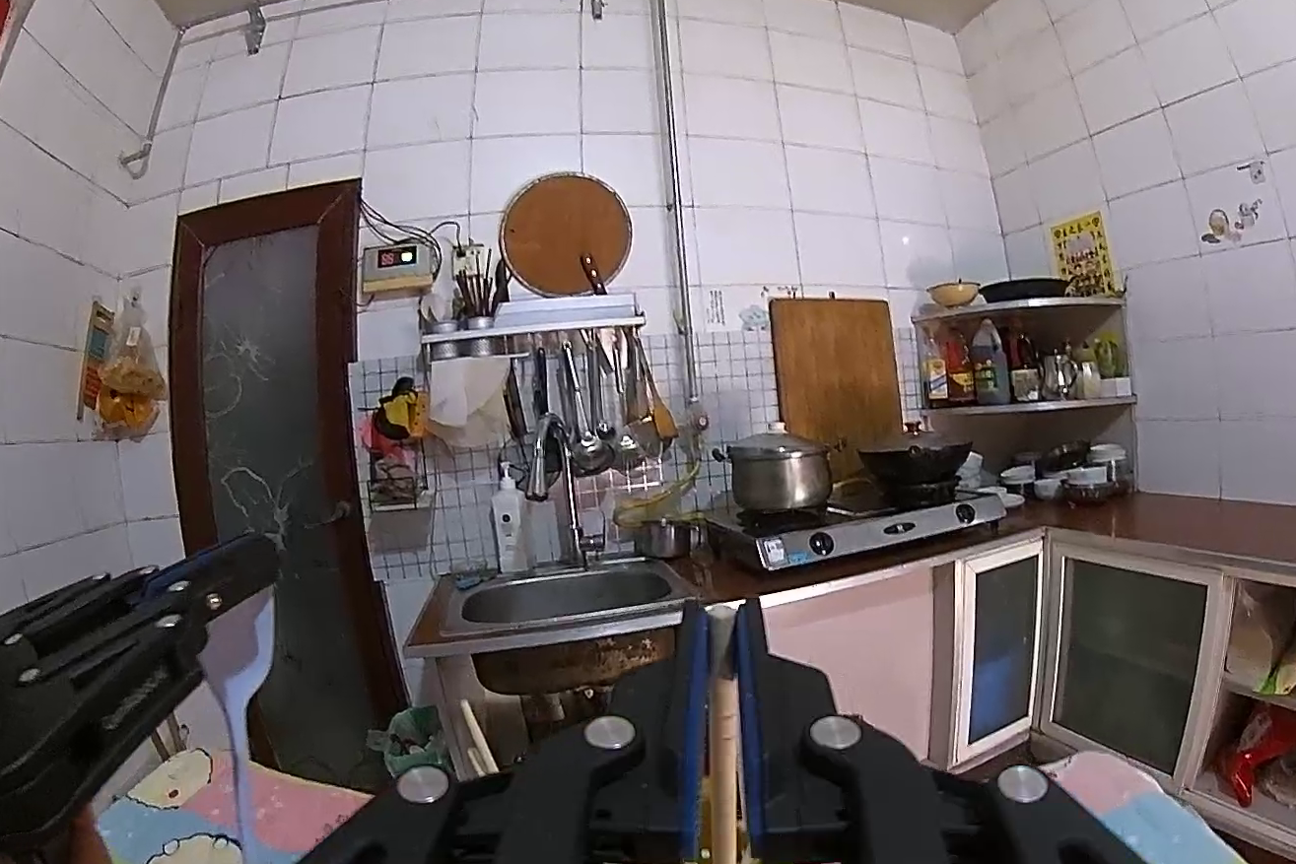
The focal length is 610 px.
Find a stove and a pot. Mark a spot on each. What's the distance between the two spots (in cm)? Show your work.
Stove: pixel (854, 518), depth ≈ 138.9 cm
Pot: pixel (778, 470), depth ≈ 138.8 cm
Gap in the image plane ≈ 21.4 cm
Depth gap = 138.9 - 138.8 = 0.1 cm
Straight-line distance = sqrt(gap in the image plane^2 + depth gap^2) = sqrt(21.4^2 + 0.1^2) = 21.4 cm
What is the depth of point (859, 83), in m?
1.915
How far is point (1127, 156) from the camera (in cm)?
148.7
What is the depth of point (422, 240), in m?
1.433
